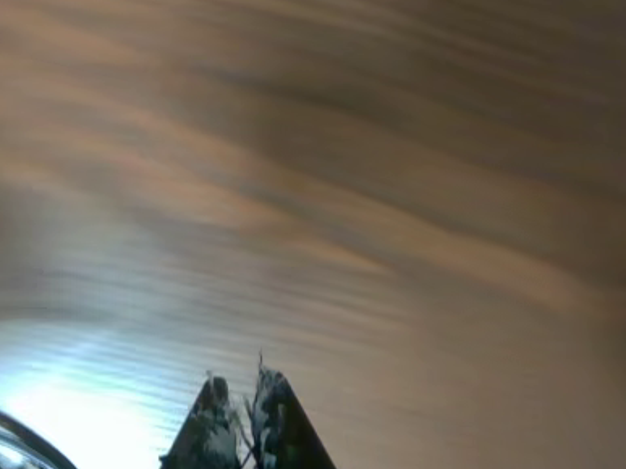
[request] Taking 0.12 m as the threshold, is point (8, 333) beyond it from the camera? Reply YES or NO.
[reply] YES
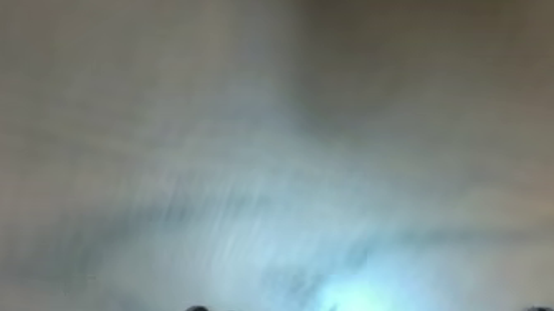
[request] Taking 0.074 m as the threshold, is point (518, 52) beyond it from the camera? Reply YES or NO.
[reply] YES
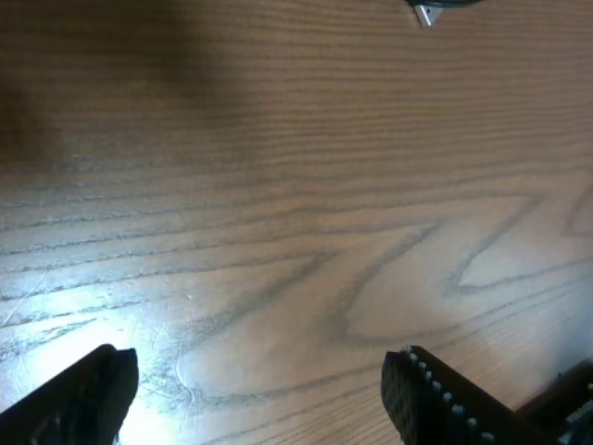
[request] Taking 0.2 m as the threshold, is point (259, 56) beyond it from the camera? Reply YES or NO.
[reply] NO
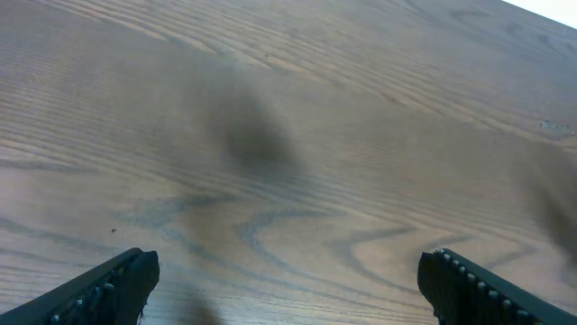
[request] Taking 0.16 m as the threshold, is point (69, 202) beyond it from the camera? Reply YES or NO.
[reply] YES
